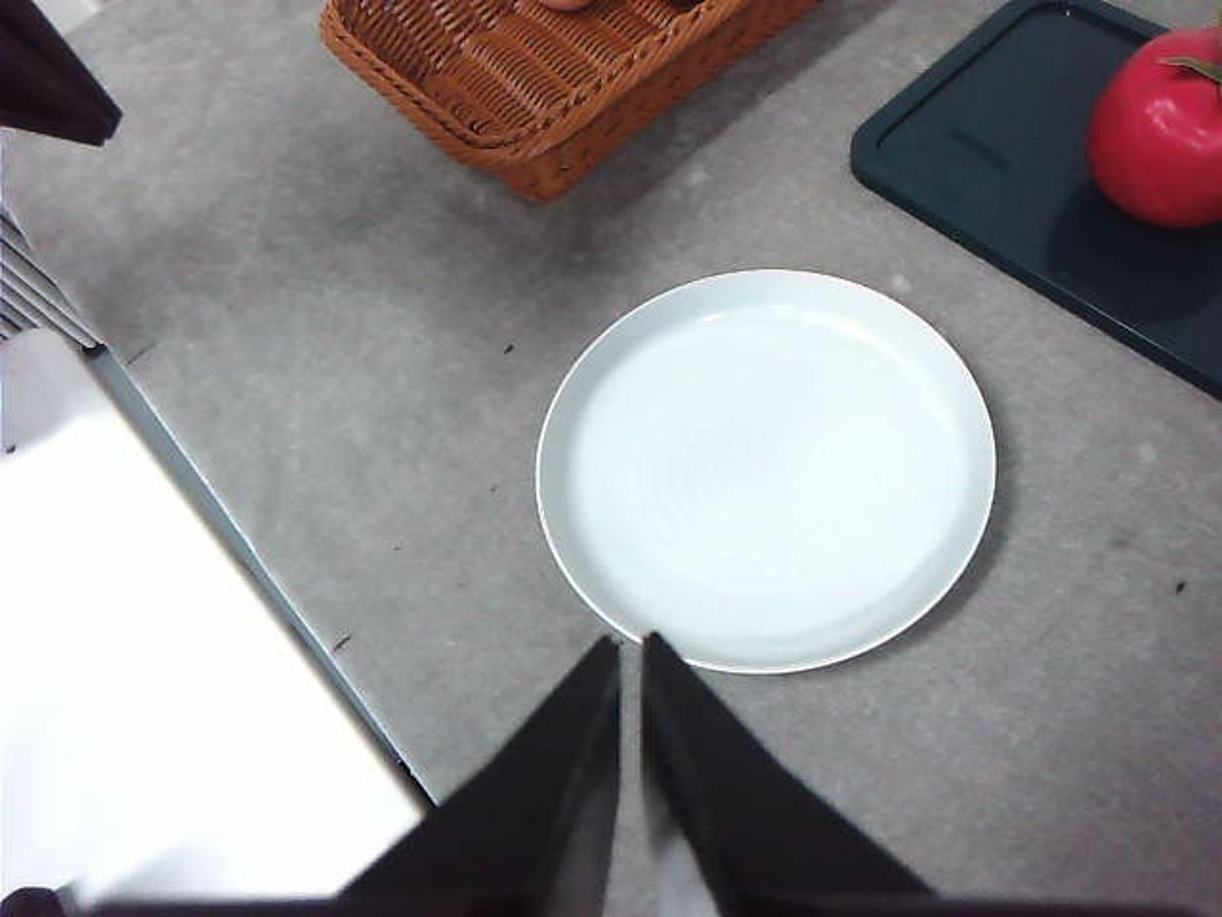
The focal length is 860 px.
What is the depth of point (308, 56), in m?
0.573
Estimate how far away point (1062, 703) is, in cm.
30.5
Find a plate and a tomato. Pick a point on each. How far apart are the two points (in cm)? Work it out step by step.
Plate: pixel (764, 469), depth ~ 36.6 cm
Tomato: pixel (1159, 130), depth ~ 33.8 cm
Difference across the image ~ 20.0 cm
Depth difference = 36.6 - 33.8 = 2.8 cm
Straight-line distance = sqrt(difference across the image**2 + depth difference**2) = sqrt(20.0**2 + 2.8**2) = 20.2 cm
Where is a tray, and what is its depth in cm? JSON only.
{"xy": [991, 163], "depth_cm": 41.7}
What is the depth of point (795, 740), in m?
0.316
